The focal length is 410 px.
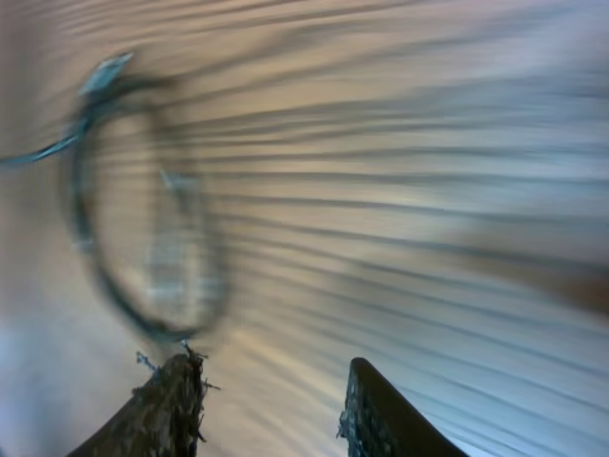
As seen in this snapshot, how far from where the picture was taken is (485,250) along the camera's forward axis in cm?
11.2

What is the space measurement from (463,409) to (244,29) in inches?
5.70

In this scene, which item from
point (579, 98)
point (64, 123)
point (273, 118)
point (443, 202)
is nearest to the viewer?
point (579, 98)

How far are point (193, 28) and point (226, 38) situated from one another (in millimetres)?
20

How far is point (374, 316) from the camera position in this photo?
0.14 meters

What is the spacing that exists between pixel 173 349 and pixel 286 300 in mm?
94

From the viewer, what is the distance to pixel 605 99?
9.1 centimetres

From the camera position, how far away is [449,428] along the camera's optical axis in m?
0.13

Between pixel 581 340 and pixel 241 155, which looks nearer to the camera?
pixel 581 340

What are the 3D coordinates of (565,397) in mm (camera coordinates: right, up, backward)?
(65, -43, -107)

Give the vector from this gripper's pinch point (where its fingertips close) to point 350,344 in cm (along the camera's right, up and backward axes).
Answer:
(2.2, -0.6, -5.0)

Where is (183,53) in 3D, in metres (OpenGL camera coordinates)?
(-0.051, 0.073, -0.169)

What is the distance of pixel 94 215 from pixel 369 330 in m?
0.19

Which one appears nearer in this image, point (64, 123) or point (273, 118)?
point (273, 118)

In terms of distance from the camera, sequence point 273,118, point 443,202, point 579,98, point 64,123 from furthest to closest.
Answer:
point 64,123, point 273,118, point 443,202, point 579,98

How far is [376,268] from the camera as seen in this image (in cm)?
13.3

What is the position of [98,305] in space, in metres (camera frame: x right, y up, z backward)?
(-0.138, -0.051, -0.266)

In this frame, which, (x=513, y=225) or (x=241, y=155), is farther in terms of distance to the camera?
(x=241, y=155)

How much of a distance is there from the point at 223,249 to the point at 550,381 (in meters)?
0.12

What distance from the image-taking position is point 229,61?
154 mm

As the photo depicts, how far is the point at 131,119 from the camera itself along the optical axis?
201 millimetres

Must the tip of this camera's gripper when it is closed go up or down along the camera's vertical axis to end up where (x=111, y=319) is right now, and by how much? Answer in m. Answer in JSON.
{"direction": "down", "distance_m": 0.024}

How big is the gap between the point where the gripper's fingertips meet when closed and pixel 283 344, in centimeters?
7.2

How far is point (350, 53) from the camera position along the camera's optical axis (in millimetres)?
124

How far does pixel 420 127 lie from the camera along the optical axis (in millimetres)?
116

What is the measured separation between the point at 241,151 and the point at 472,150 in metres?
0.09

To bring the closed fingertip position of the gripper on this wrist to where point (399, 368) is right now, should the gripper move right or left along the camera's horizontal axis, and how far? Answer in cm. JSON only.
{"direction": "right", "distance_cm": 3.7}
